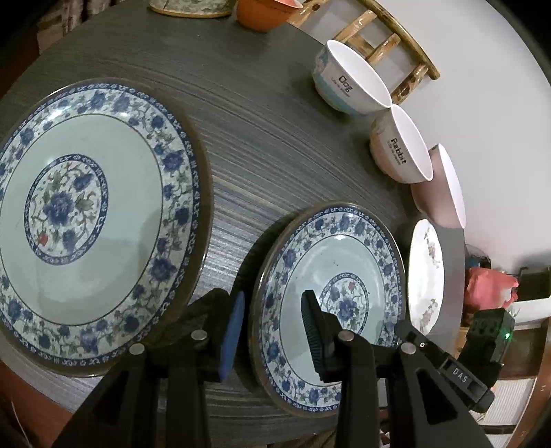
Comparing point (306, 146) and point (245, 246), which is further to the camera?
point (306, 146)

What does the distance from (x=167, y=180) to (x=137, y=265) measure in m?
0.055

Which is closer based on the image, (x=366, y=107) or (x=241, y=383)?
(x=241, y=383)

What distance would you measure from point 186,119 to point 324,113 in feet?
0.575

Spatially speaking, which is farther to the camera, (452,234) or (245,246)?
(452,234)

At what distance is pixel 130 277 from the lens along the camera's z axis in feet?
0.329

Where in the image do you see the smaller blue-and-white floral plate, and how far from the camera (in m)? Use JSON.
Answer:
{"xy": [331, 293], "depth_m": 0.173}

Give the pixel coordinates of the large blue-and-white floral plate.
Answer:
(86,221)

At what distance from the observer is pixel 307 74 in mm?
224

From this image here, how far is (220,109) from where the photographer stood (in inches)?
6.05

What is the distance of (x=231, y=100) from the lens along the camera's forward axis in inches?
6.30

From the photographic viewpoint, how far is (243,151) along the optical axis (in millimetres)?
159

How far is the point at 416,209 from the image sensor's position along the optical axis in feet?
1.027

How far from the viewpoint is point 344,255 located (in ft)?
0.606

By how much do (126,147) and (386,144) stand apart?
0.264m

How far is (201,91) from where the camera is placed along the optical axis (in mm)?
147

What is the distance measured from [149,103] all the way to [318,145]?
0.165 m

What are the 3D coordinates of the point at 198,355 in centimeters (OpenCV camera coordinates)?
(-2.7, 4.4, 6.6)

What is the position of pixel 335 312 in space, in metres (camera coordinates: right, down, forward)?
(0.056, 0.066, 0.173)
